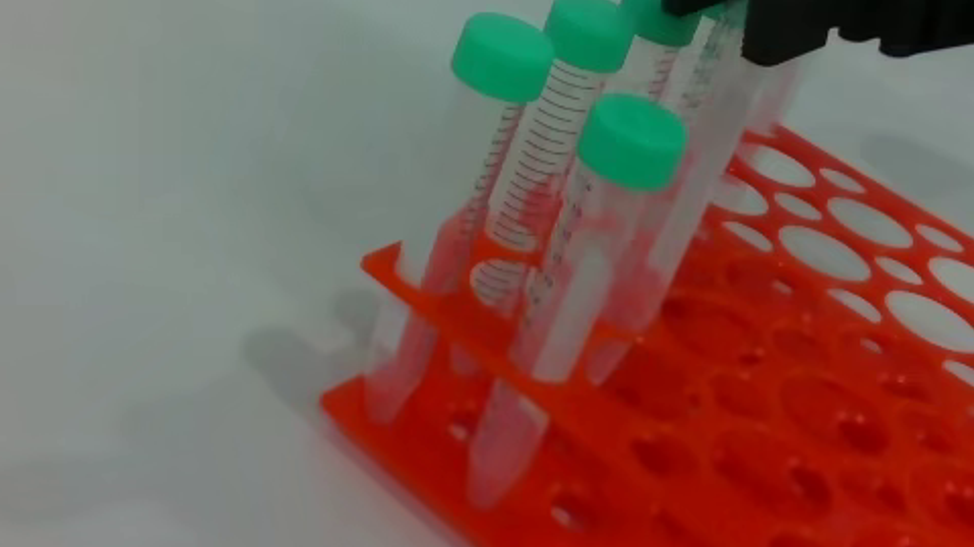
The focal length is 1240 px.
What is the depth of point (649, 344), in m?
0.31
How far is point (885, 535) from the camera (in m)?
0.28
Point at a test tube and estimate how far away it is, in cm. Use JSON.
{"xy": [631, 145], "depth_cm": 24.1}
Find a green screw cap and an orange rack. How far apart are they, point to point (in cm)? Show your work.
Green screw cap: at (505, 53), depth ≈ 25.5 cm
Orange rack: at (816, 521), depth ≈ 27.0 cm
Offset in the image plane ≈ 12.0 cm
Depth offset = 27.0 - 25.5 = 1.5 cm
Straight-line distance = √(offset in the image plane² + depth offset²) = √(12.0² + 1.5²) = 12.1 cm
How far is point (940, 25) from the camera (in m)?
0.25
